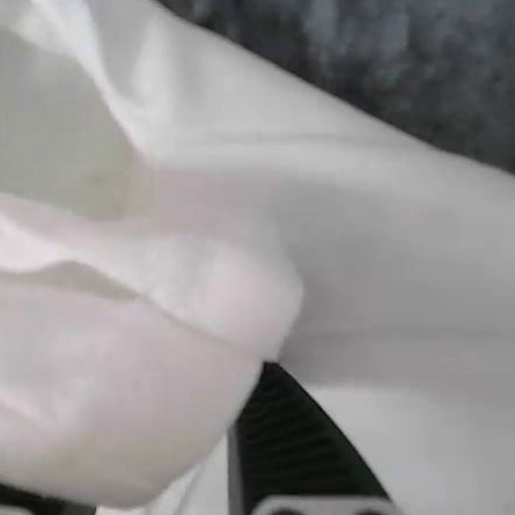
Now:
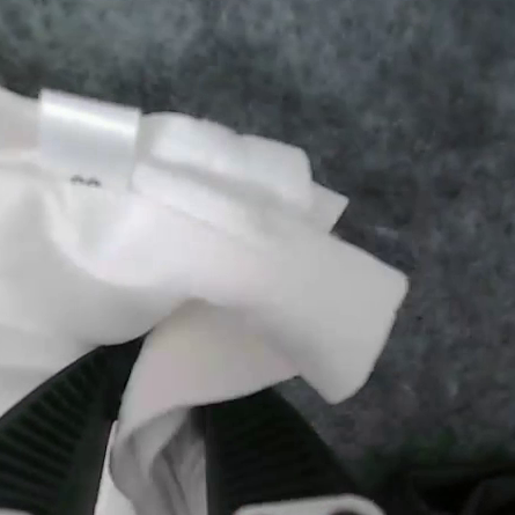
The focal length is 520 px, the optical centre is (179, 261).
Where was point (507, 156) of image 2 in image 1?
out of view
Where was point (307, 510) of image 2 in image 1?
on the gripper
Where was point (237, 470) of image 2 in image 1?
on the gripper
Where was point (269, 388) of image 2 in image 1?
on the gripper
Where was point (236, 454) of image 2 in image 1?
on the gripper
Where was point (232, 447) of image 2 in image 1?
on the gripper
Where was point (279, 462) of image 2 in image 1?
on the gripper
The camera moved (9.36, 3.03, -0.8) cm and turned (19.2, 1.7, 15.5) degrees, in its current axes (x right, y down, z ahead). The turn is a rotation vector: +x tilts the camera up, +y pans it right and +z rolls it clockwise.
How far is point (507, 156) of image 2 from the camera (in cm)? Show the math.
In image 1: out of view, so can't triangulate
Depth by eye ≈ 11.0 cm
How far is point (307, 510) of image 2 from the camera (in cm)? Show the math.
In image 1: it moves with the camera, so can't triangulate
Depth by eye ≈ 7.4 cm
